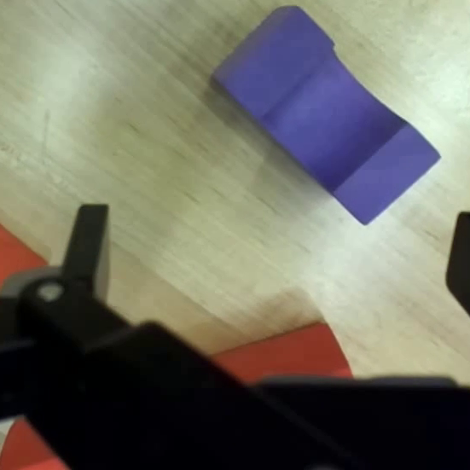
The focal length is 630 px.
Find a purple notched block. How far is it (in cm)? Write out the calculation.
Location: (355, 144)
Edge pixels: (249, 35), (405, 190)
Span in pixels = √((405 − 249)² + (190 − 35)²) = 220 px
True span ≈ 8.0 cm
Distance = focal length × true span ÷ span in pixels = 630 × 8.0 ÷ 220 = 22.9 cm
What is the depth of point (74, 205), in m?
0.265
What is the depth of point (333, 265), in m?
0.271
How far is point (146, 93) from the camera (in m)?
0.254
